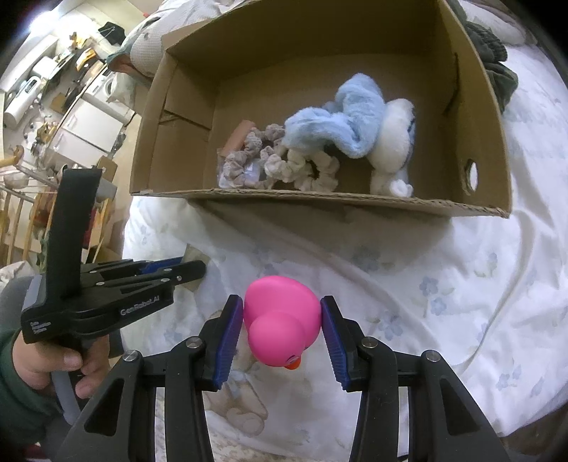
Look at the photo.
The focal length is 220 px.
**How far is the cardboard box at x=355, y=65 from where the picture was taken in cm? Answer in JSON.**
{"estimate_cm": 16.2}

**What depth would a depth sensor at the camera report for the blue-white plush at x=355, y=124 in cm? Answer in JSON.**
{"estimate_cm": 12.2}

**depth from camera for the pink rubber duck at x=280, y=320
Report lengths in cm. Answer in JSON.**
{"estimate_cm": 9.7}

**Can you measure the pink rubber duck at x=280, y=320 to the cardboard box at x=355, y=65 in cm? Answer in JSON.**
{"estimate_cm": 24.6}

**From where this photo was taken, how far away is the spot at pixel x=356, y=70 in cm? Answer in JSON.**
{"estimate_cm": 16.2}

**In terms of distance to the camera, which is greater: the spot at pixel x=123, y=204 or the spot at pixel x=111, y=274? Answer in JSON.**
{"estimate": "spot at pixel x=123, y=204"}

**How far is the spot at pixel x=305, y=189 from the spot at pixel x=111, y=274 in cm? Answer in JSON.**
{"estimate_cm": 19.6}

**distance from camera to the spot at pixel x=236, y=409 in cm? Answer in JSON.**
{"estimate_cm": 16.9}

